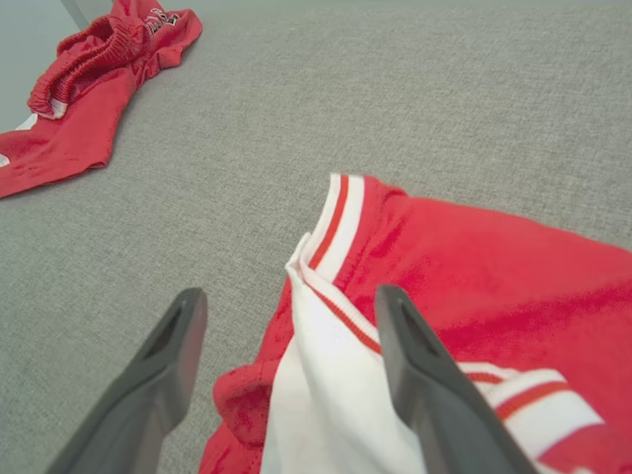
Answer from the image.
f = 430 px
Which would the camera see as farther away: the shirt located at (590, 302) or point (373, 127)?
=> point (373, 127)
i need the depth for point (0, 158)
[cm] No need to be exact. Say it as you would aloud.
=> thirty-four centimetres
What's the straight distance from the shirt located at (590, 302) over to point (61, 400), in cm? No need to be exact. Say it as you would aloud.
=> twenty-three centimetres
